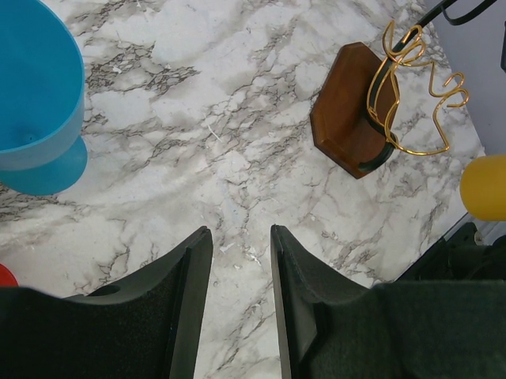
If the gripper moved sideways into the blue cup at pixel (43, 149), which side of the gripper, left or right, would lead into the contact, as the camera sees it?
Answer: Left.
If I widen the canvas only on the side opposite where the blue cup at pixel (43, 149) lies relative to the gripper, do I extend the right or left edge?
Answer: Right.
